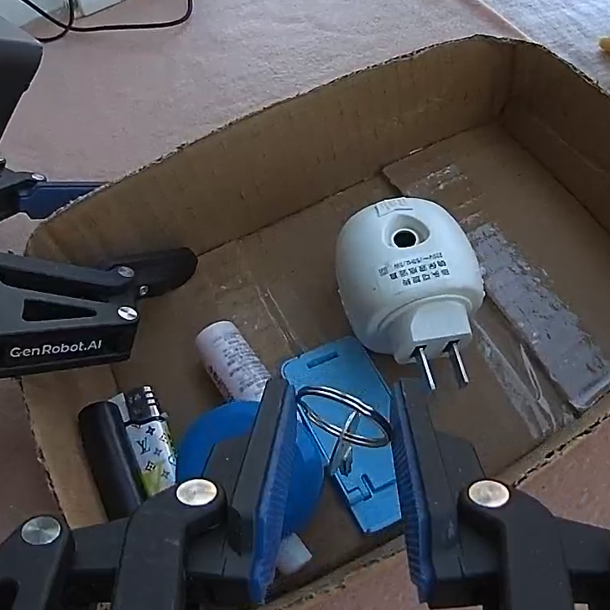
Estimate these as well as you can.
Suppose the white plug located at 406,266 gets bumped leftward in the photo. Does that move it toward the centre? yes
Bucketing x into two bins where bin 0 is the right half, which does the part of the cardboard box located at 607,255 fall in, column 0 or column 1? column 0
